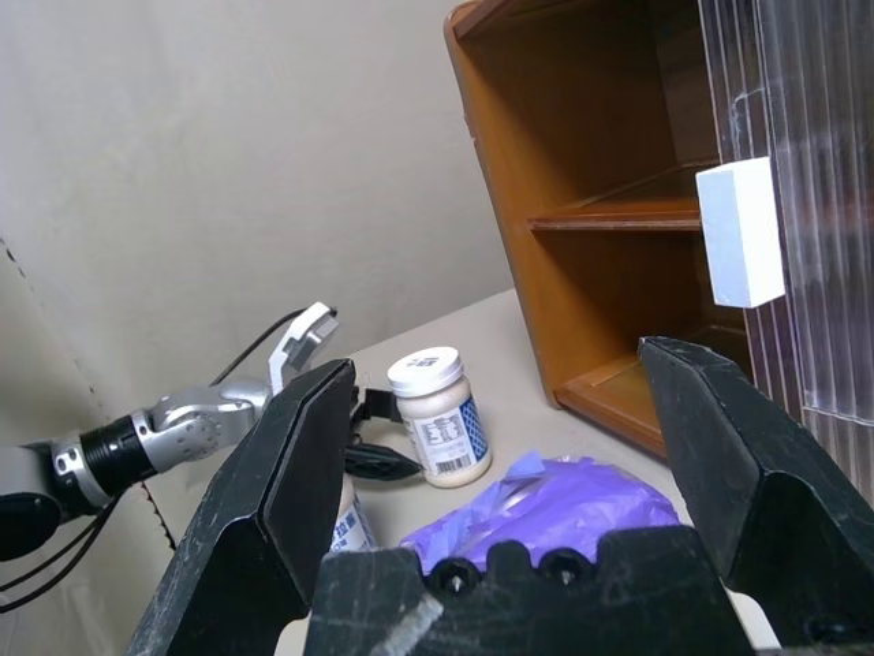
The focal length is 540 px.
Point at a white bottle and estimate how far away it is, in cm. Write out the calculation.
Pixel: (429, 383)
Endpoints: (418, 351), (463, 484)
Size in the image = √((463 - 418)² + (484 - 351)²) = 140 px
Physical size ≈ 10.7 cm
Distance = focal length × physical size / size in the image = 540 × 10.7 / 140 = 41.3 cm
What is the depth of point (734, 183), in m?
0.217
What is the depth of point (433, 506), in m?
0.393
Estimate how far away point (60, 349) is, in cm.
96.8
